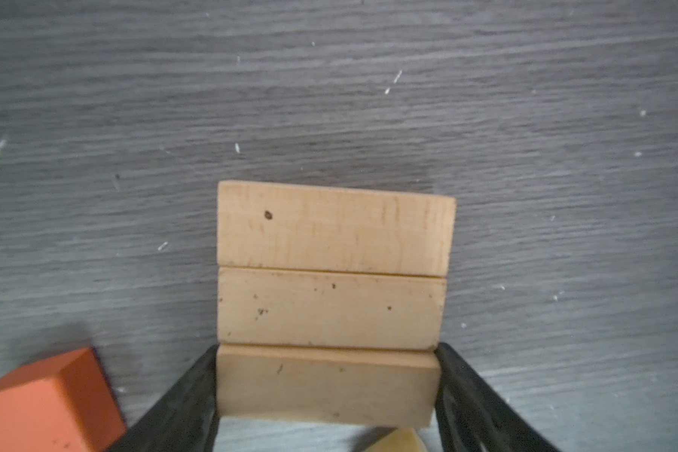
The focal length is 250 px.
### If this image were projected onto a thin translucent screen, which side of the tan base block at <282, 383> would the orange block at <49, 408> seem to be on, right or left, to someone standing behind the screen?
Right

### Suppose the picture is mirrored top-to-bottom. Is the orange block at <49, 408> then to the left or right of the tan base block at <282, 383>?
Left

